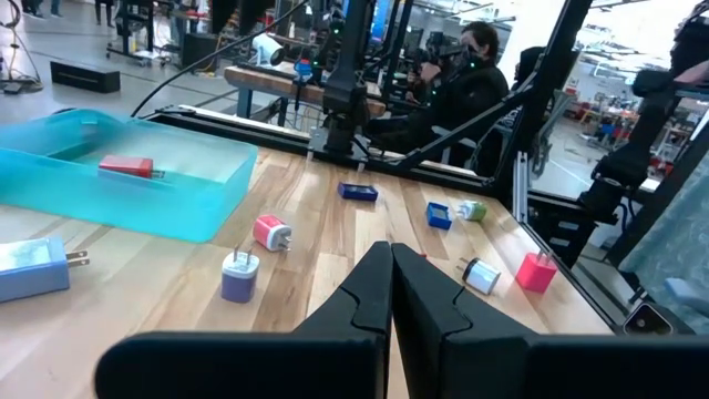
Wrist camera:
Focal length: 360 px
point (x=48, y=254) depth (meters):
0.300
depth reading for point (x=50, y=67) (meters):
3.359
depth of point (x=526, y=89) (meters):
0.700
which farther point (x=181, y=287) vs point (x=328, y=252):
point (x=328, y=252)
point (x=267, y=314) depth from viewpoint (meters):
0.335
